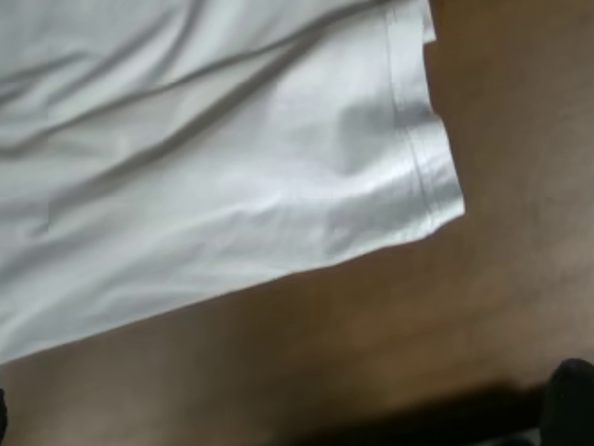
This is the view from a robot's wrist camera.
Question: How far must I push the gripper forward so the fingertips line up with the white fabric at pixel (68, 113)? No need to be exact. Write numbers in words.
Answer: Twenty-eight centimetres.

Question: How far left/right must the TCP travel to sit in line with the white fabric at pixel (68, 113)? No need to be exact. Write numbers in words.
Answer: Thirteen centimetres left.

